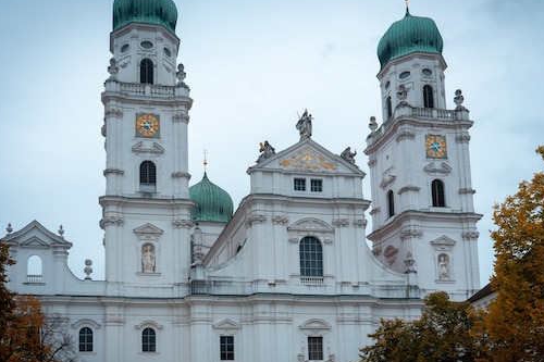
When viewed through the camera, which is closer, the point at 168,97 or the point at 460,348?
the point at 460,348

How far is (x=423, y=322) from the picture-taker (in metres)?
43.0

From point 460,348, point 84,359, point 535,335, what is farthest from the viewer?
point 84,359

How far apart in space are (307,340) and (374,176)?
16758 millimetres

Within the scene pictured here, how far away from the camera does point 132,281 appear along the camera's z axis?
56.0 m

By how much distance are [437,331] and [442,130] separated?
24114mm

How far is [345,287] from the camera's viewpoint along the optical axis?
5739cm

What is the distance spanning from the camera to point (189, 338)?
55.4 meters

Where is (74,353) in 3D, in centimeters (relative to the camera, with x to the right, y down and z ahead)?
(-1179, 1033, 5147)

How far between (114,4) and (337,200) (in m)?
21.8

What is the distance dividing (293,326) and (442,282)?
1165 cm

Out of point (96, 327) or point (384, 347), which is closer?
point (384, 347)

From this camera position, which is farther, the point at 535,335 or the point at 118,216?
the point at 118,216

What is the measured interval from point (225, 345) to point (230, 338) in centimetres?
52

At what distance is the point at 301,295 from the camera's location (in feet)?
186

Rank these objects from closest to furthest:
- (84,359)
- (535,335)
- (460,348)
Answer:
1. (535,335)
2. (460,348)
3. (84,359)

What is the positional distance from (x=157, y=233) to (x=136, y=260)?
7.37ft

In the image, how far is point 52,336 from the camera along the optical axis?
163 ft

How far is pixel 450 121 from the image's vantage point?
63706 millimetres

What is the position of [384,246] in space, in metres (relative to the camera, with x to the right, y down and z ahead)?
(8.59, 4.98, 65.20)

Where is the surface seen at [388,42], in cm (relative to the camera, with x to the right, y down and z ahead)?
(916, -1083, 6719)

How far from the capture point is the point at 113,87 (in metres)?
58.9

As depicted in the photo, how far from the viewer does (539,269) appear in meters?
29.6
